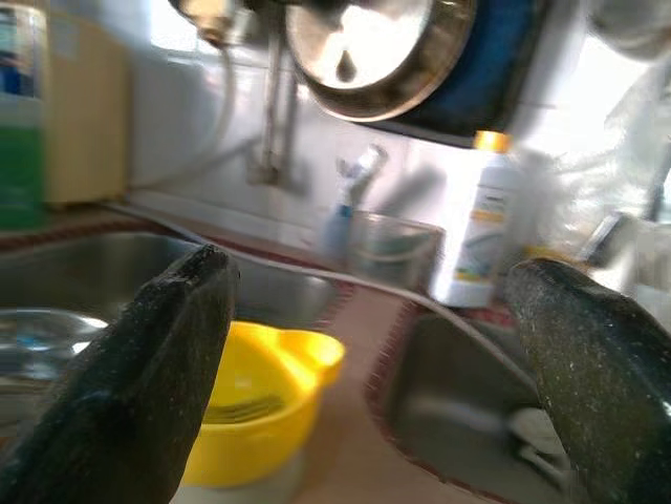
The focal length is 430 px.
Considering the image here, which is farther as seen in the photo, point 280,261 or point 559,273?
point 280,261

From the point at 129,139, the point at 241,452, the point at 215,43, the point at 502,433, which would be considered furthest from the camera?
the point at 129,139

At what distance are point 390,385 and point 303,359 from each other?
137mm

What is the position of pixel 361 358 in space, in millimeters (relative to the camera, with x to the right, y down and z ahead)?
(25, 105, 392)

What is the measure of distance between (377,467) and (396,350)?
0.565ft

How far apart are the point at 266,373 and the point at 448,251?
348 millimetres

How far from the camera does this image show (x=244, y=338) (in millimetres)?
286

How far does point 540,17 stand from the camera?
52.2cm

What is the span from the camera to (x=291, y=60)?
0.650 meters

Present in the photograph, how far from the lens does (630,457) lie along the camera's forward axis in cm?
6.3

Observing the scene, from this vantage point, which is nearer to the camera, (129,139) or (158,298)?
(158,298)

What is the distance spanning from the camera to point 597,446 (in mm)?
70

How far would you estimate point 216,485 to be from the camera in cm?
19.6

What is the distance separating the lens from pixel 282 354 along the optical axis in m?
0.279

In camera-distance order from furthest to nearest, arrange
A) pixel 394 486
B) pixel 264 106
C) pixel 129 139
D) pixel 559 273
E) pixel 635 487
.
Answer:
pixel 129 139 → pixel 264 106 → pixel 394 486 → pixel 559 273 → pixel 635 487

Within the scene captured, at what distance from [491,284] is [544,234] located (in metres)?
0.110

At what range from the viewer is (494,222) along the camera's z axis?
0.532 m

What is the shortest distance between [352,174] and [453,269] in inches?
7.37

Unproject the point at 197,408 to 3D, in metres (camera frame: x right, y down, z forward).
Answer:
(-0.026, 0.030, 0.078)

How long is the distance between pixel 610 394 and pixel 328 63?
58.5 cm

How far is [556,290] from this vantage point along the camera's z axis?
3.29 inches

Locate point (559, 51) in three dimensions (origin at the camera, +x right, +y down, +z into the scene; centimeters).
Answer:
(30.0, -25.8, 55.5)

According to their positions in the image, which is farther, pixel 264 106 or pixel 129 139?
pixel 129 139
